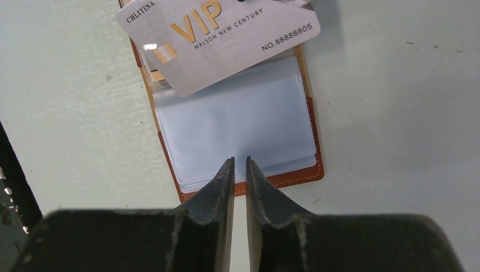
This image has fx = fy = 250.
[request] How far off are the gripper fingertips from the pale VIP card?
[reply] 7.3cm
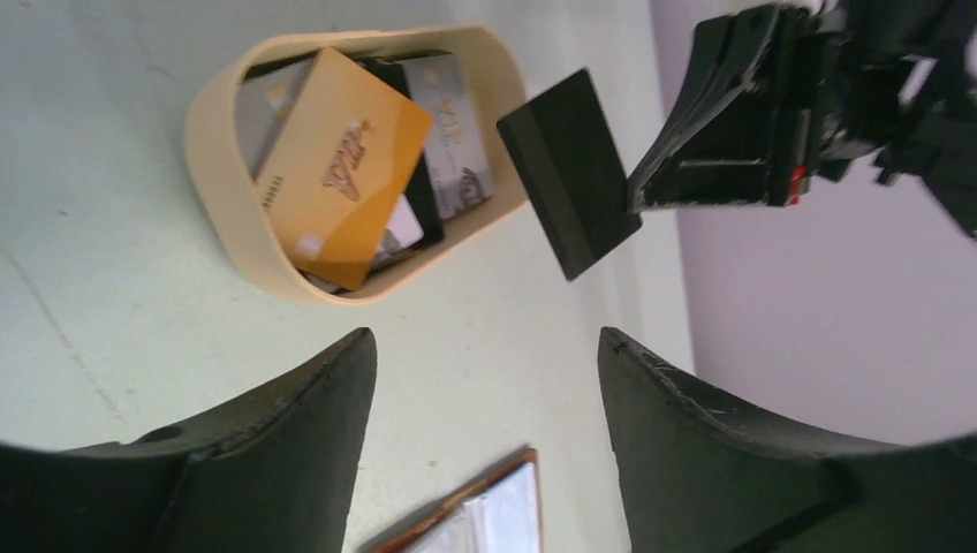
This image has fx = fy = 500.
[request] How far off are the gripper fingertips from the tan oval tray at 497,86?
[reply] 19.7cm
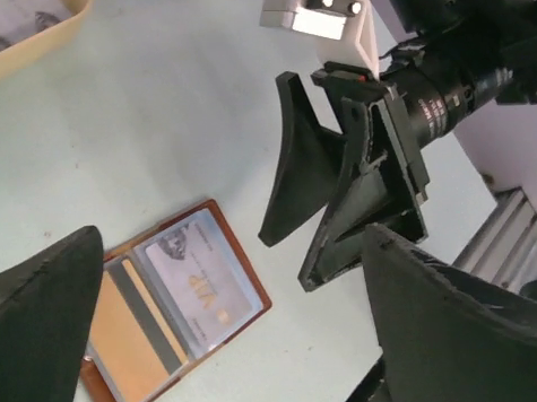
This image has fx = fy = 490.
[request] How far off are the gripper fingertips from the silvery VIP credit card at 189,253?
[reply] 23.0cm
